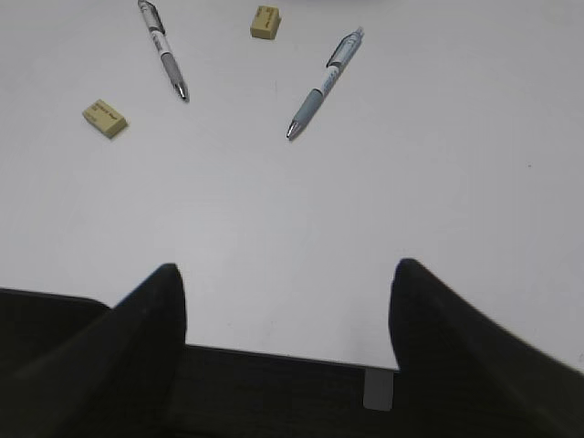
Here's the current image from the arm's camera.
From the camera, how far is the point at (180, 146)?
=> 0.385 m.
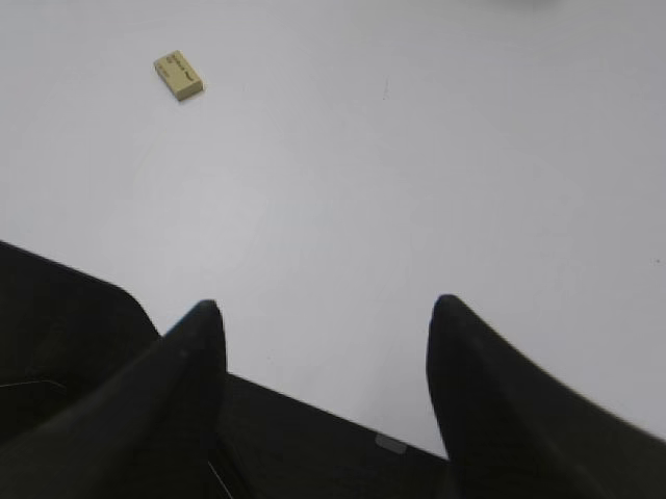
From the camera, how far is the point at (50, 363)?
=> 0.953 m.
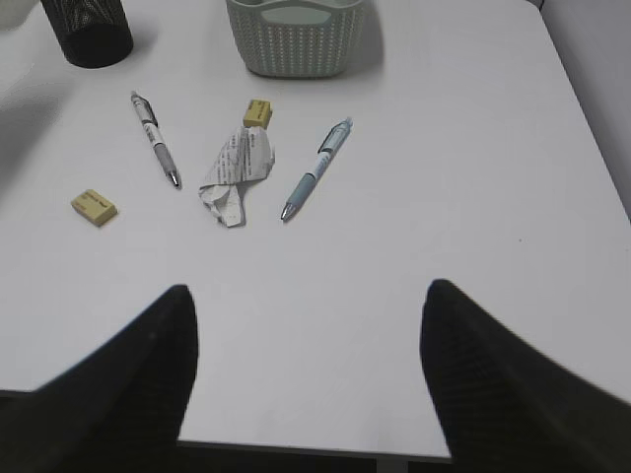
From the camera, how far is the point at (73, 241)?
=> 0.399 m.
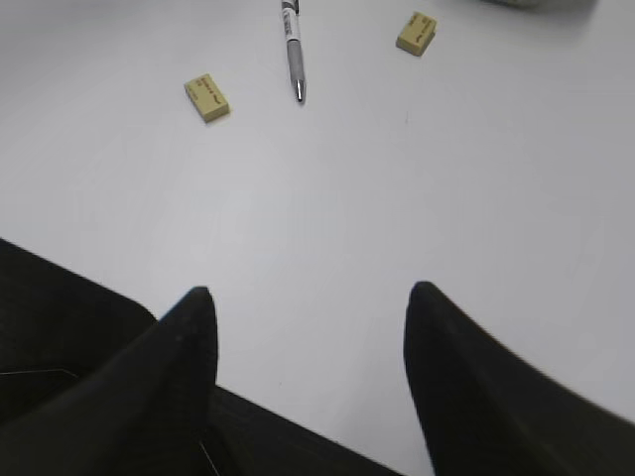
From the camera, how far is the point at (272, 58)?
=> 0.391 m.
